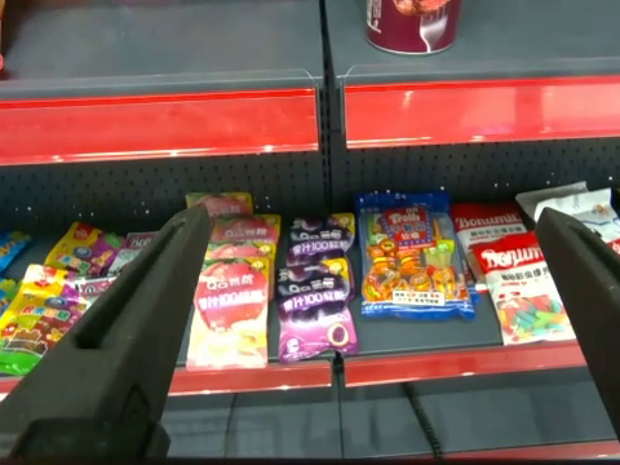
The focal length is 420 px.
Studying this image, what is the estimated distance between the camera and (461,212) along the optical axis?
2.395 feet

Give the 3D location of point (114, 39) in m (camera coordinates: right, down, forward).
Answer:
(-0.146, -0.145, 0.332)

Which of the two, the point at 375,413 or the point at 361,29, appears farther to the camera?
the point at 375,413

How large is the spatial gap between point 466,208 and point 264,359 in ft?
1.42

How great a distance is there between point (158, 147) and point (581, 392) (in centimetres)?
103.0

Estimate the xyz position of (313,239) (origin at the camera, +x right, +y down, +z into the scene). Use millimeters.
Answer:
(8, 13, 698)

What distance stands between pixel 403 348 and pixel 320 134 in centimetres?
39.2

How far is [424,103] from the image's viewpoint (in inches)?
10.40

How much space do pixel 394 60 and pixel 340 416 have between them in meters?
0.81

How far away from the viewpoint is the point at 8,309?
2.181 feet

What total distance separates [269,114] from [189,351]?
428 mm

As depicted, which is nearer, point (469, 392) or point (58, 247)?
point (58, 247)

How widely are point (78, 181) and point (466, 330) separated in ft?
2.16

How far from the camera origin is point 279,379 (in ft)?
1.92

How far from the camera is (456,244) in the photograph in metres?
0.66

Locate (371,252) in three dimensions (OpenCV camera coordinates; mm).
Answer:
(97, 32, 648)

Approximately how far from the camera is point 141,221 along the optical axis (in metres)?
0.79

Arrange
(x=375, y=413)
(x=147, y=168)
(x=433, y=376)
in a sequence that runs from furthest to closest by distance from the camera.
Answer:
1. (x=375, y=413)
2. (x=147, y=168)
3. (x=433, y=376)

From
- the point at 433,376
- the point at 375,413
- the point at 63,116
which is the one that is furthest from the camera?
the point at 375,413

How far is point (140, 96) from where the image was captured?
27.4cm

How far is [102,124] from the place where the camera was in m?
0.28

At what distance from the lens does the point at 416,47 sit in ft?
0.93

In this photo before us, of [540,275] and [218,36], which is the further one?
[540,275]
